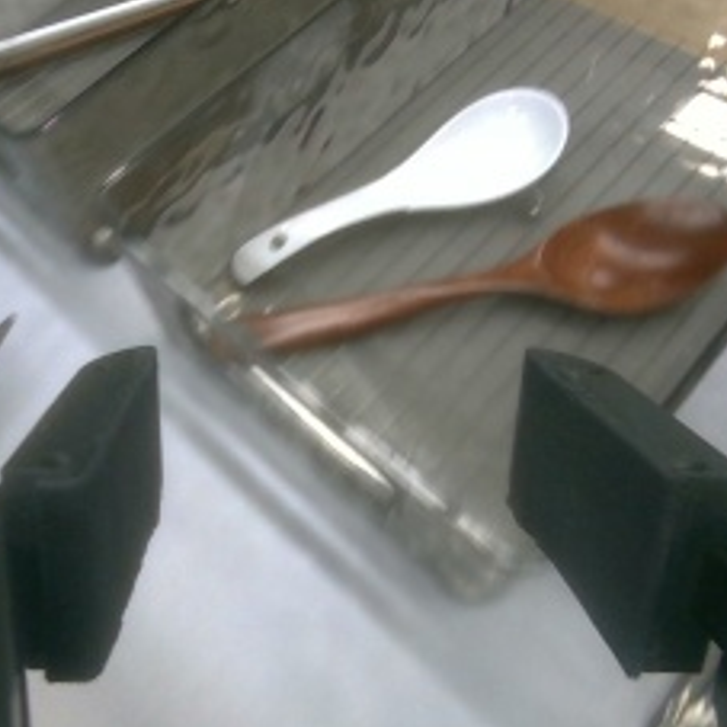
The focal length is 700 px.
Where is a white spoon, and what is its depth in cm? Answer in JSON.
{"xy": [488, 152], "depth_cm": 25.7}
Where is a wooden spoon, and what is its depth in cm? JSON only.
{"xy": [626, 261], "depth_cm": 22.7}
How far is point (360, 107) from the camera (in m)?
0.30
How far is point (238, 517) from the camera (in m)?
0.23
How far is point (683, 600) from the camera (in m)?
0.07
